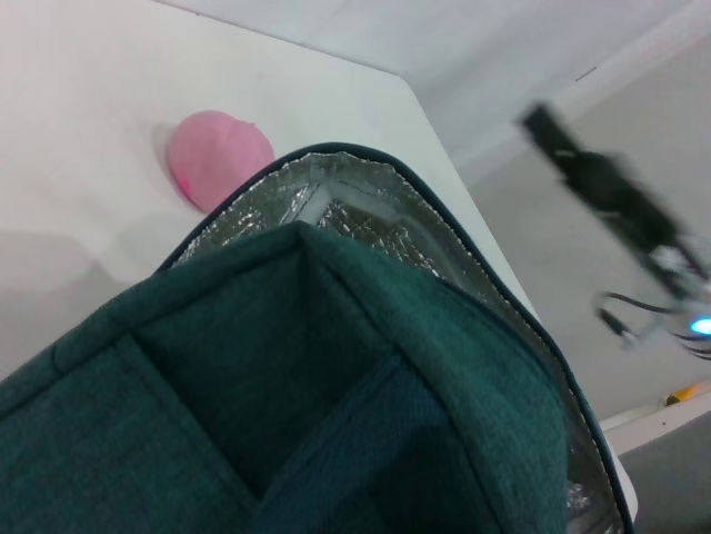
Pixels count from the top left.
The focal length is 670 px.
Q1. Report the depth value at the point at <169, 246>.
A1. Roughly 0.38 metres

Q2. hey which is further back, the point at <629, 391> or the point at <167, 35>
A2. The point at <629, 391>

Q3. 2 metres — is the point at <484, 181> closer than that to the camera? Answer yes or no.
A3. Yes

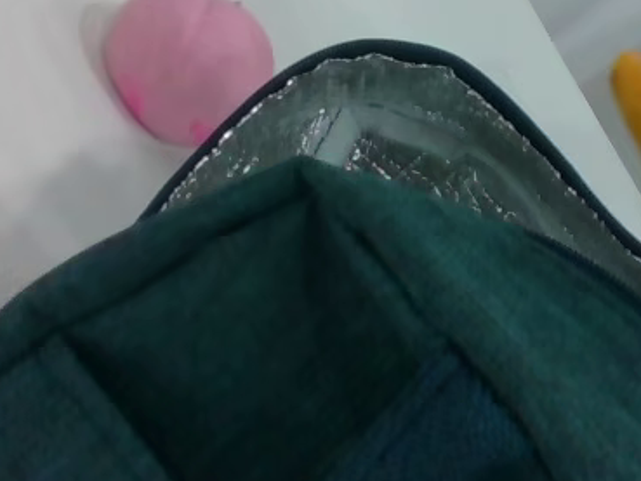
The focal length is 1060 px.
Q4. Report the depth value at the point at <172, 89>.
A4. Roughly 0.41 metres

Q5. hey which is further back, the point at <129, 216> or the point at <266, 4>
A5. The point at <266, 4>

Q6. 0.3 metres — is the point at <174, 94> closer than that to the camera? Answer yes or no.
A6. No

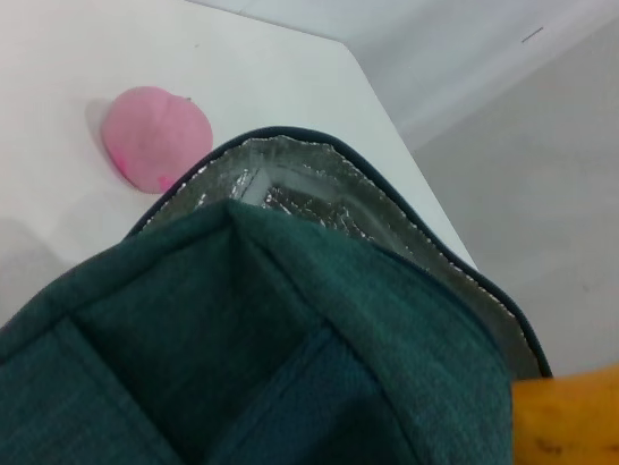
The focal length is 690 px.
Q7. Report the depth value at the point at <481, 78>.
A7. Roughly 1.31 metres

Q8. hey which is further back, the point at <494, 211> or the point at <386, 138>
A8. The point at <494, 211>

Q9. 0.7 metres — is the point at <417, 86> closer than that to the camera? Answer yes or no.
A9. No

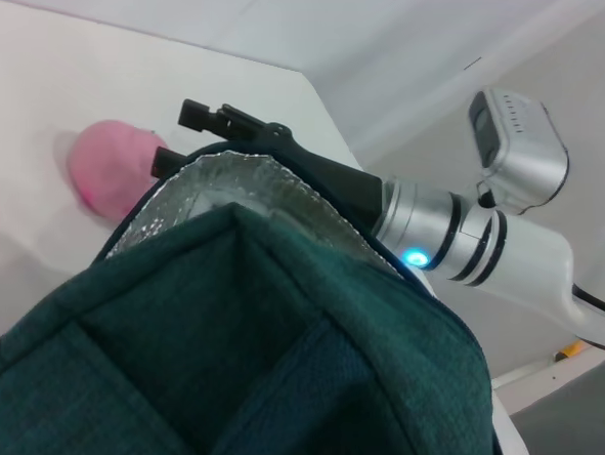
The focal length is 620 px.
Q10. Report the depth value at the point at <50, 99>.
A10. Roughly 0.41 metres

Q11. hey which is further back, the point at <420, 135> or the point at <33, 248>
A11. The point at <420, 135>

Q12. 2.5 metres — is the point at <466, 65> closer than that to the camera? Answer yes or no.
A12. Yes

